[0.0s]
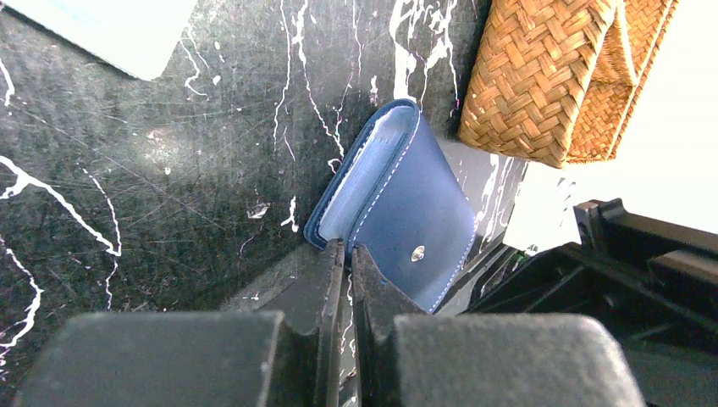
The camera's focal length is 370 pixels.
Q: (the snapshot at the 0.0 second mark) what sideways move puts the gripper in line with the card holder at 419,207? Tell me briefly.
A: For the card holder at 419,207: 1.3 in to the right.
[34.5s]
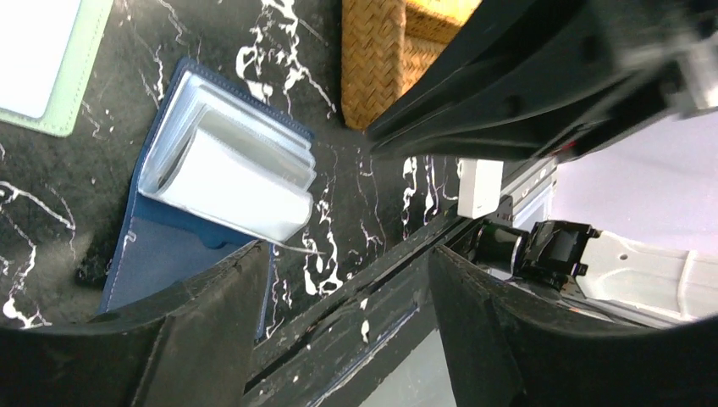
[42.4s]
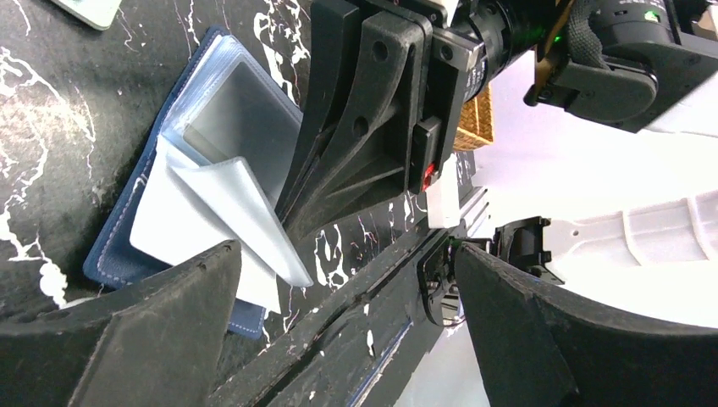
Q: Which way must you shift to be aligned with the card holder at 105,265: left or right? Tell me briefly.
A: Left for the card holder at 105,265.
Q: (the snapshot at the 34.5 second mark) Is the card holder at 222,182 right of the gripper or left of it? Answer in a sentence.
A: I'd say left.
